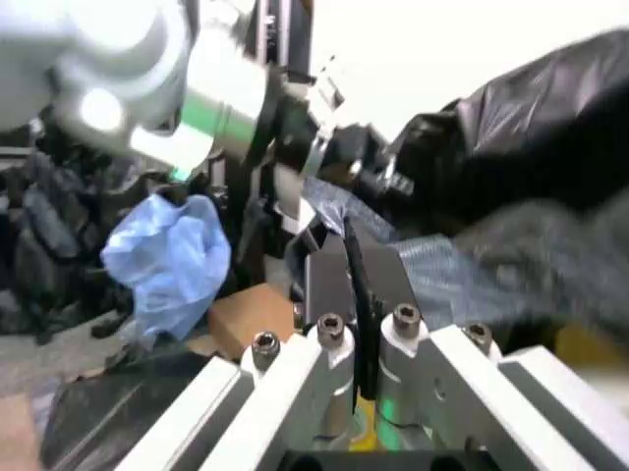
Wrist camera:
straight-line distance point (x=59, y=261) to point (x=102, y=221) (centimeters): 11.5
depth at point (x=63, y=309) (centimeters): 75.6
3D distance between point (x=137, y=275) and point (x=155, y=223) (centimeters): 10.8
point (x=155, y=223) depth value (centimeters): 69.9
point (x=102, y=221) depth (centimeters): 77.8
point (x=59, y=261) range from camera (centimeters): 74.9
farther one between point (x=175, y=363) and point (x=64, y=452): point (x=175, y=363)
